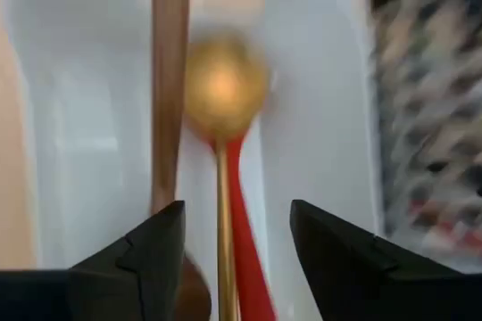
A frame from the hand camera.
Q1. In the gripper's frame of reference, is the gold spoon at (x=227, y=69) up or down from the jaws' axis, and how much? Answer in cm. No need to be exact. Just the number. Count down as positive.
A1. -5

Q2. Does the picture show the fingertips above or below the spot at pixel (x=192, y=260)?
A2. above

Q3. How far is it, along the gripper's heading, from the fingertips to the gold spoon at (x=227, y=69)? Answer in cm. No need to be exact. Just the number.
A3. 6

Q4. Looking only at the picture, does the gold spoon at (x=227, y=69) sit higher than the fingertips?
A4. yes

